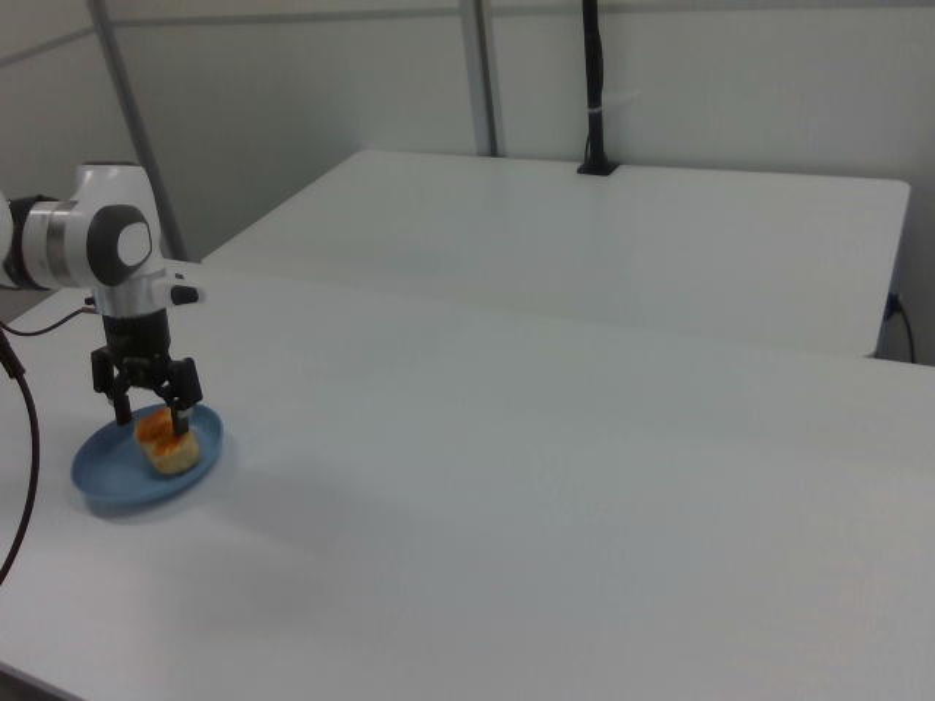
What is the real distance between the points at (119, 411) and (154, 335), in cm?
14.1
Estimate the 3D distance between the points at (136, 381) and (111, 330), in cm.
8.2
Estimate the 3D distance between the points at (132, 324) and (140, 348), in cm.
3.2
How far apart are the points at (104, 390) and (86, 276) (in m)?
0.255
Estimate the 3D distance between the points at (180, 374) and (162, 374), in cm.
3.2
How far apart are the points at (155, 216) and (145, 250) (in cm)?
7.0
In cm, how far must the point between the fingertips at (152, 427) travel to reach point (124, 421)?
4.3
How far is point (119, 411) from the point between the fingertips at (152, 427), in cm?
4.9
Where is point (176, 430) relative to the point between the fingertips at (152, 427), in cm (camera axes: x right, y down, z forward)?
4.1, 0.1, -3.0
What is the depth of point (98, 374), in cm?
115.8
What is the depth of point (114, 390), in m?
1.157
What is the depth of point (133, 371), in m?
1.133
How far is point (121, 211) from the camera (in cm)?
98.8
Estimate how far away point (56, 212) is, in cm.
95.5
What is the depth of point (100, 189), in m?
0.990
